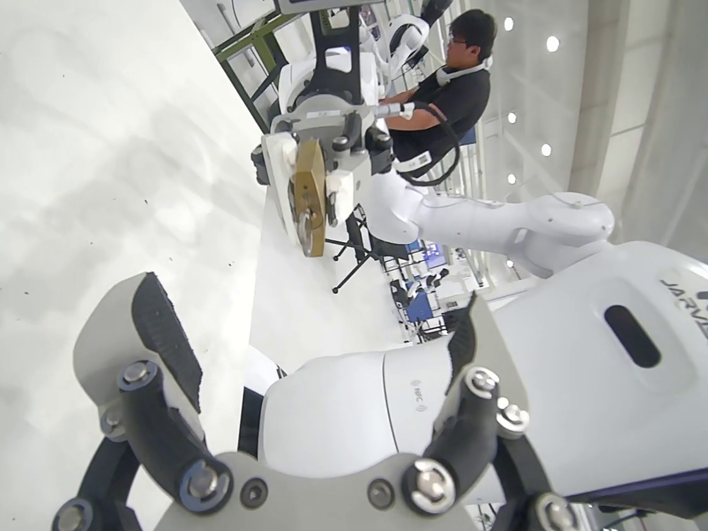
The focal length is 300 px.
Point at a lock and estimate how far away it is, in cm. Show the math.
Position in the image: (308, 192)
Edges: (308, 140), (310, 256)
Span in the image = √((310 - 308)² + (256 - 140)²) = 116 px
True span ≈ 5.4 cm
Distance = focal length × true span / span in the image = 300 × 5.4 / 116 = 14.0 cm
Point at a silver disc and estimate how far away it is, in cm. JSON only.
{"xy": [306, 224], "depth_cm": 13.8}
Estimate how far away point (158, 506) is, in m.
0.209
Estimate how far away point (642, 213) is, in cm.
350.8
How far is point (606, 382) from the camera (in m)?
0.274
